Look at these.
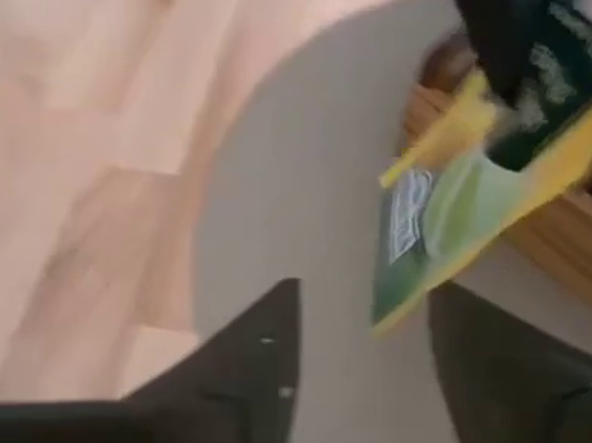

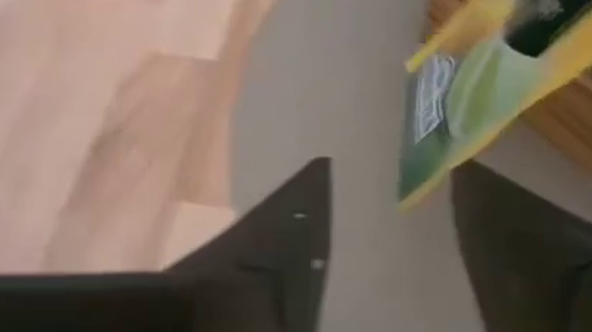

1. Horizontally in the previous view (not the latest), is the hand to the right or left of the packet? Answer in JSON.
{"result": "left"}
